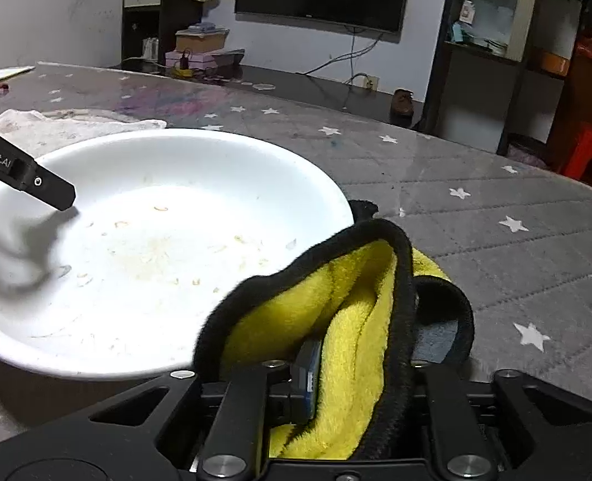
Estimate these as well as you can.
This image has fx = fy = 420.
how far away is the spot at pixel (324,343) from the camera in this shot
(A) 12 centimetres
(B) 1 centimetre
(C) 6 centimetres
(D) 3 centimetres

A

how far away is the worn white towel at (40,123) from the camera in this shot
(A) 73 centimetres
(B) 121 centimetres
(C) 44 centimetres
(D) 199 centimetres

C

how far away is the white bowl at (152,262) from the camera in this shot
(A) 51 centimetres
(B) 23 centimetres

B

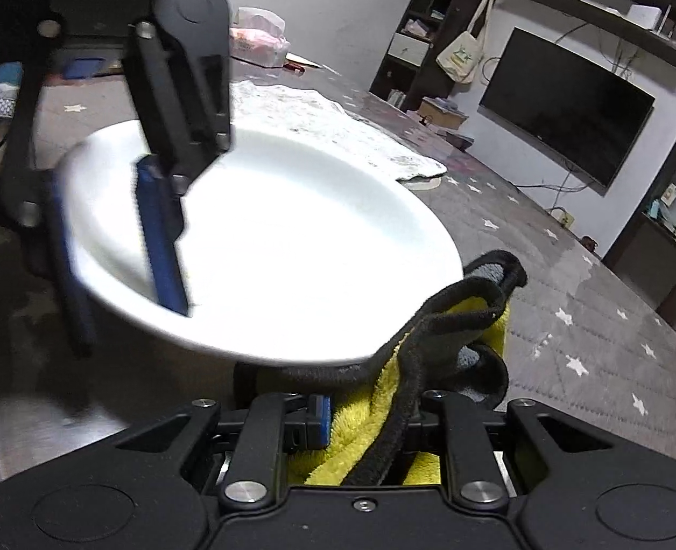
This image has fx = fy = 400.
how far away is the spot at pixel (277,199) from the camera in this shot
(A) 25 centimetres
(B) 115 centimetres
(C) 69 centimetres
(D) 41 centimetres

A

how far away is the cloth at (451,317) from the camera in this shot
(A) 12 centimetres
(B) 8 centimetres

A

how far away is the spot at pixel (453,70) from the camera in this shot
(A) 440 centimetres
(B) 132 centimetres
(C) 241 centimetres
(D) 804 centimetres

C

